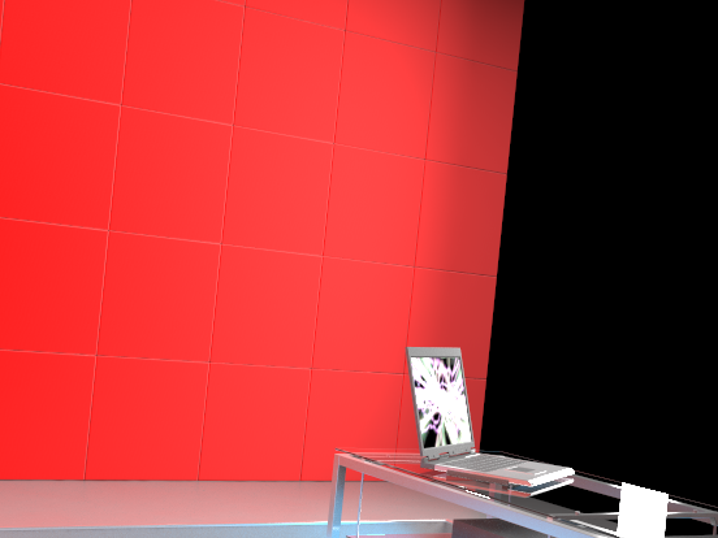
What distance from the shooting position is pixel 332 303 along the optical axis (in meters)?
5.12

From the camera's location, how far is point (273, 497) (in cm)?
460

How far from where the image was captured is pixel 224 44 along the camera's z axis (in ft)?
15.7

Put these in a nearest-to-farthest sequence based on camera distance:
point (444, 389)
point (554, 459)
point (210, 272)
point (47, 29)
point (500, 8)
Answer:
point (444, 389) < point (47, 29) < point (210, 272) < point (554, 459) < point (500, 8)

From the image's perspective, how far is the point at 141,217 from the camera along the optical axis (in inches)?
182

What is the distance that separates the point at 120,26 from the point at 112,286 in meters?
1.03

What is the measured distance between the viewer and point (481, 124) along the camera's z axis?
18.2ft

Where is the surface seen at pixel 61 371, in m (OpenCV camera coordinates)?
(-1.16, 0.40, 4.45)

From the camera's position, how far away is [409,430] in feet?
17.6

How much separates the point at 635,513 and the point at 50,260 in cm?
272

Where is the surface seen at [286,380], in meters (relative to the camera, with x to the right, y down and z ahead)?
(-0.31, 0.48, 5.01)

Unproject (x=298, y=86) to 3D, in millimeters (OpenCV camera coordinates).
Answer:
(-262, -788, 4993)

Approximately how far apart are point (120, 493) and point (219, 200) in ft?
4.18

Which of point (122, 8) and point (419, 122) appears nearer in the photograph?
point (122, 8)

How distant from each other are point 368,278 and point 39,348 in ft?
5.07

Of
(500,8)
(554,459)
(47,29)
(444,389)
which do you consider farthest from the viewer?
(500,8)

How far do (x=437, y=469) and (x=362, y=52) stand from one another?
2.86m

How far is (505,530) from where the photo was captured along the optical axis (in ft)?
8.85

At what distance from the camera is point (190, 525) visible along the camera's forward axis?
3896 millimetres

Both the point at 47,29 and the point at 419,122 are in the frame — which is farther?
the point at 419,122

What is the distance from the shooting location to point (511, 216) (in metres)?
5.58

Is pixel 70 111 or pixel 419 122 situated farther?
pixel 419 122

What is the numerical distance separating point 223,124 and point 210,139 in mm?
90
